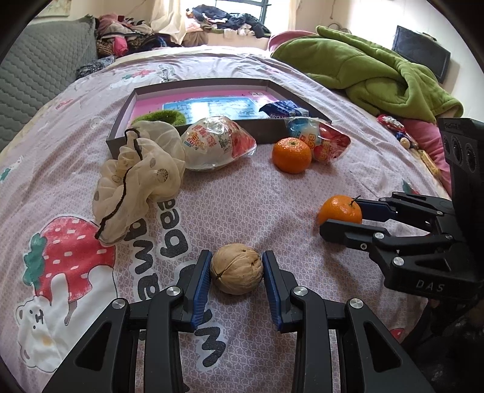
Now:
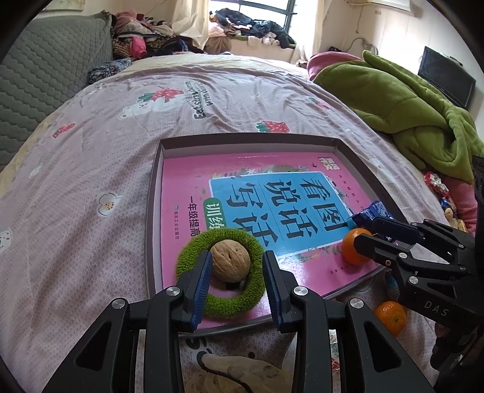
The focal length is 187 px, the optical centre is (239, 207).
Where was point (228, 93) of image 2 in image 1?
[190, 68]
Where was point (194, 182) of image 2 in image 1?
[153, 106]
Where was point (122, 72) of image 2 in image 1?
[107, 67]
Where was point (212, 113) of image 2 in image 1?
[174, 78]
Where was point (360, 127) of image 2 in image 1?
[305, 82]
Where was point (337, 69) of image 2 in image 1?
[291, 44]
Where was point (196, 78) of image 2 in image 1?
[167, 62]
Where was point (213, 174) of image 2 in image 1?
[166, 102]
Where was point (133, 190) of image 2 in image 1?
[115, 114]
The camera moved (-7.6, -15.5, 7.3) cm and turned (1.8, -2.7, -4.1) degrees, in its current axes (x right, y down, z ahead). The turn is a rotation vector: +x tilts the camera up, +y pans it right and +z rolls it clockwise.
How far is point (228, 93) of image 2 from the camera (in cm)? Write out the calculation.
Same point in image 1: (190, 68)
Lens distortion: too large to triangulate
Depth ≈ 41.1 cm
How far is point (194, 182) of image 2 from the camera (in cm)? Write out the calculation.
Same point in image 1: (153, 106)
Lens distortion: too large to triangulate
Depth ≈ 21.6 cm
